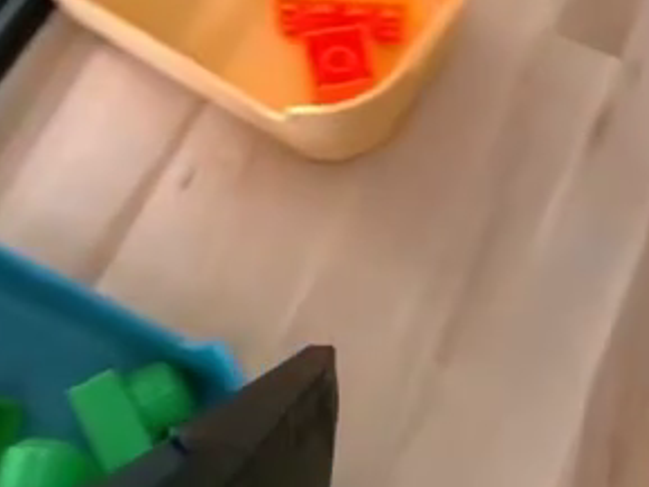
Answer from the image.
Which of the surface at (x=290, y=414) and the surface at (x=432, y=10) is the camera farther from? the surface at (x=432, y=10)
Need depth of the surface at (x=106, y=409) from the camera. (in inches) roughly 11.6 inches
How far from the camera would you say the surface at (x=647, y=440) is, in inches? roughly 11.8 inches
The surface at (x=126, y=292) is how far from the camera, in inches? roughly 13.5 inches
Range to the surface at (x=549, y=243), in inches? roughly 13.2 inches
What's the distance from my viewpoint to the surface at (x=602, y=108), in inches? roughly 14.0 inches
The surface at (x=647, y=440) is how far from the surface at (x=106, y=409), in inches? roughly 8.9 inches
